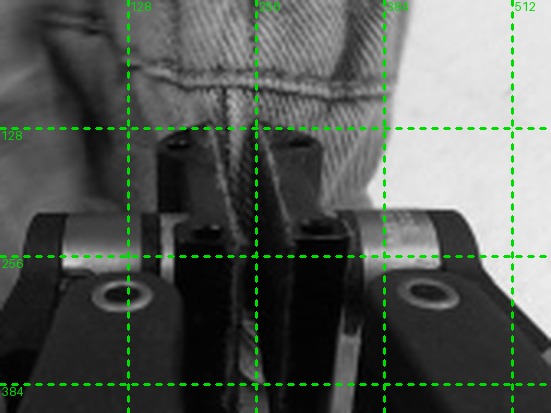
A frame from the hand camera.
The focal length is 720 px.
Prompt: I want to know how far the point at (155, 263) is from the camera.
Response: I'd say 8.7 centimeters.

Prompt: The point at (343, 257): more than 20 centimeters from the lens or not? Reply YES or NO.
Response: NO.

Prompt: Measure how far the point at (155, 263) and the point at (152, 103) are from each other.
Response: Straight line: 4.9 centimeters.

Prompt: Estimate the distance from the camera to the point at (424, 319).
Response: The point at (424, 319) sits about 7.4 centimeters away.

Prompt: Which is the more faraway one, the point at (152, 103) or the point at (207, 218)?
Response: It would be the point at (152, 103).

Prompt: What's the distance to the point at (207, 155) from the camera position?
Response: It's 10.3 centimeters away.

